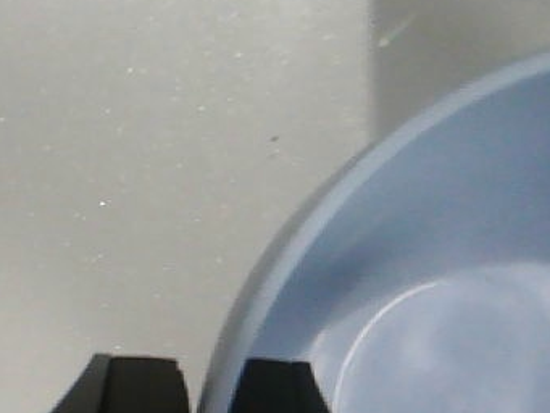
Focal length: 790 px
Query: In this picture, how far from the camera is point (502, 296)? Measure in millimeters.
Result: 165 millimeters
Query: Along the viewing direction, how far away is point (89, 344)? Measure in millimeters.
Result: 205 millimeters
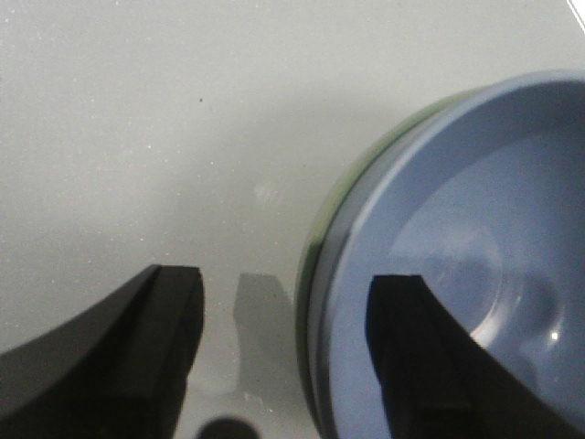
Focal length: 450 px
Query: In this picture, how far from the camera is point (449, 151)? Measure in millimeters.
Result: 149 millimeters
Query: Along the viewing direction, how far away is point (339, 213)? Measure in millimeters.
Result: 124 millimeters
